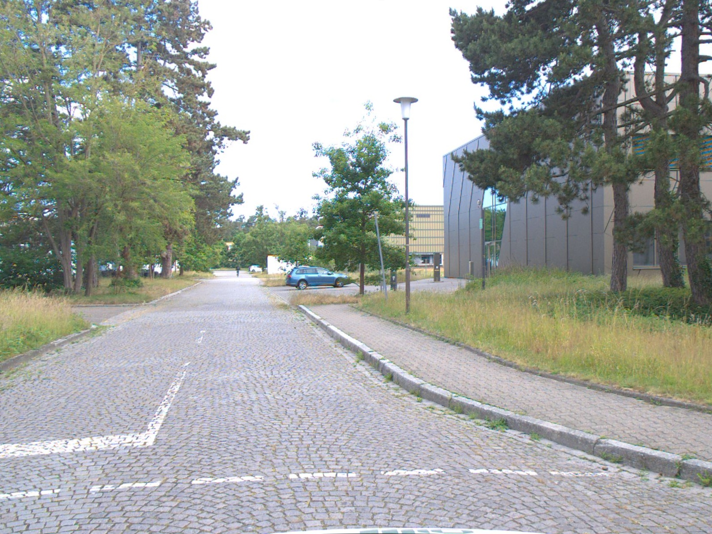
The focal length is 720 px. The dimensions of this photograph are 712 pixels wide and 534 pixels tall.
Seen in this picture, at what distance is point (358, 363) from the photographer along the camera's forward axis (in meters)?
12.4

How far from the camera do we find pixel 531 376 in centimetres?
957

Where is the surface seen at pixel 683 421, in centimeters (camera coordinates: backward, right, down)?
(-696, 321, 144)

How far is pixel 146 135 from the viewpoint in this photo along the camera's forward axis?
29470 mm

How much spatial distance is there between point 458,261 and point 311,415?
5004cm

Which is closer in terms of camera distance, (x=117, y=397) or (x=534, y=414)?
(x=534, y=414)

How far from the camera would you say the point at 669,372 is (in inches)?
338

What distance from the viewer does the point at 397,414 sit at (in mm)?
7975

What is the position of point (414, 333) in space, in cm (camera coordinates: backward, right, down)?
(-1529, 125, 136)

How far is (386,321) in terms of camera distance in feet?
62.1

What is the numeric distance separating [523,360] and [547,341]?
86 cm

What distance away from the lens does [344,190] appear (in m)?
30.4

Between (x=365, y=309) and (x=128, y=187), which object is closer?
(x=365, y=309)

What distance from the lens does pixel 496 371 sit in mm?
10096

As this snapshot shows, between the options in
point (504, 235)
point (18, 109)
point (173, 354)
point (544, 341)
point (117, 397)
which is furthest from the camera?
point (504, 235)

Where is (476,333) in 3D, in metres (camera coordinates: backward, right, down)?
(-13.31, 2.25, 1.18)

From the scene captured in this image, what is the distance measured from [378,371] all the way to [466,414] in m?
3.41

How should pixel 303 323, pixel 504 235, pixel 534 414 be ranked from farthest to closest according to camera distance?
pixel 504 235 > pixel 303 323 > pixel 534 414

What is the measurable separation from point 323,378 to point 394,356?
6.36ft

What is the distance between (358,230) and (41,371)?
17.8 metres

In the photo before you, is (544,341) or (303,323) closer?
(544,341)

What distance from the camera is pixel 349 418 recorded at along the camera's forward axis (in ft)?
24.9

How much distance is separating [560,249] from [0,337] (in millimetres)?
30740
